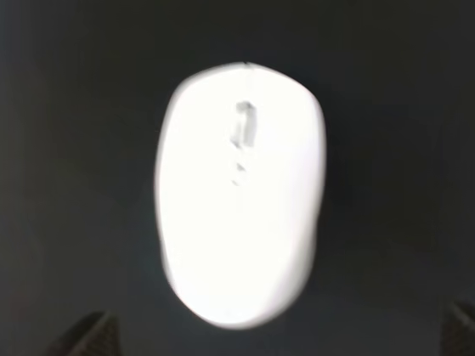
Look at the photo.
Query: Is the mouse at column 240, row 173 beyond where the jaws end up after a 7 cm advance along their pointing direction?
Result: yep
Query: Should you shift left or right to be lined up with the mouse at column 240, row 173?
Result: left
